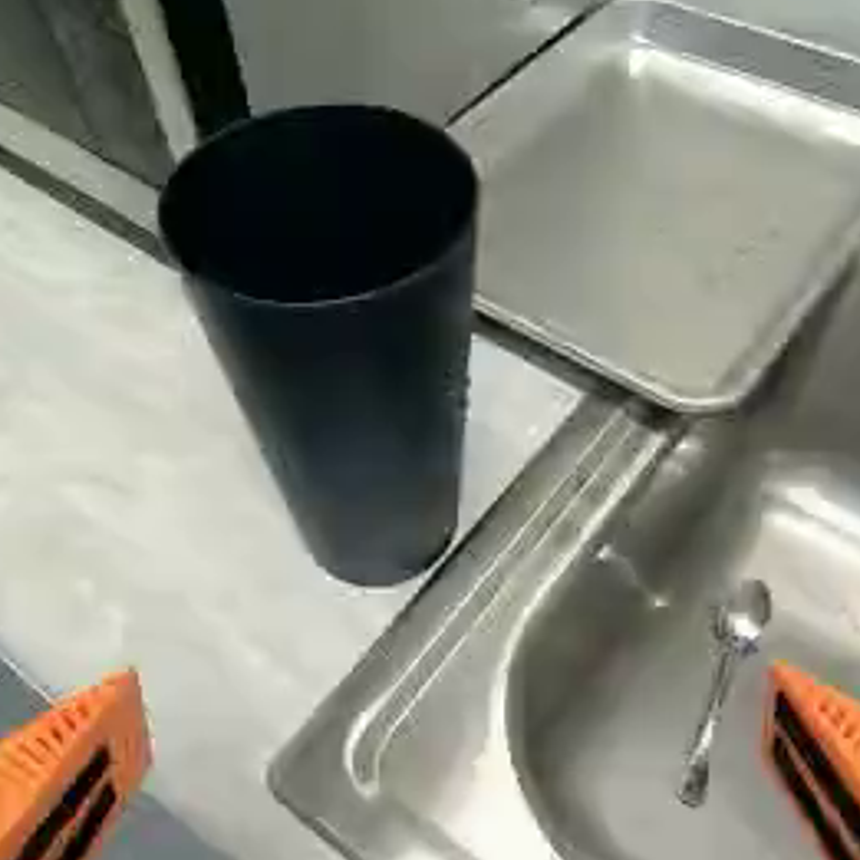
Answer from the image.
Q: Which direction, right or left, would a camera pan that heads away from the metal tray near (687,163)?
[1] right
[2] left
A: 2
Q: To drag the metal tray near (687,163) toward the middle of the image, which side of it do you hold, right or left?
[1] left
[2] right
A: 1
